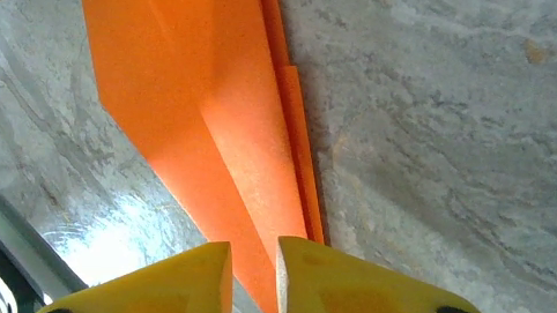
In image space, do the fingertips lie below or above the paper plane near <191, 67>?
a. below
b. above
a.
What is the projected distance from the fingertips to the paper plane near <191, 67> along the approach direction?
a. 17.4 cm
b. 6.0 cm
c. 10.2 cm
b.
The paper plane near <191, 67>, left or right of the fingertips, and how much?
1.9 cm left.
